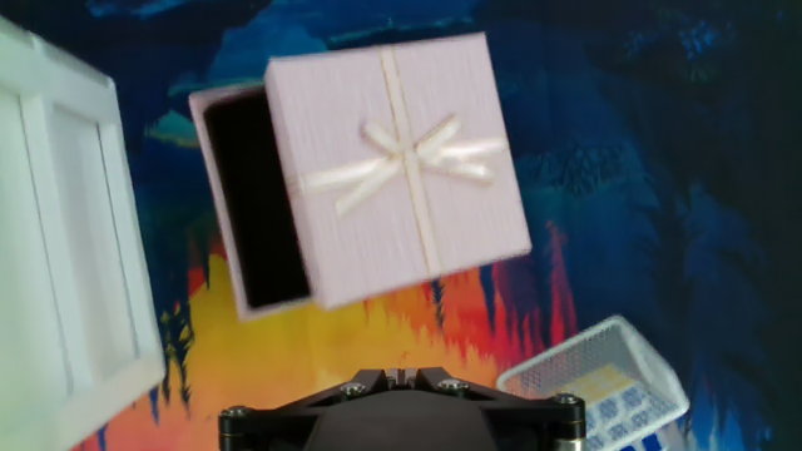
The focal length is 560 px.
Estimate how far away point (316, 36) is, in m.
0.44
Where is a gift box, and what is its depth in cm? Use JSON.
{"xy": [399, 173], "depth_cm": 36.4}
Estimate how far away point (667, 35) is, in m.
0.45
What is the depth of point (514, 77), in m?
0.45
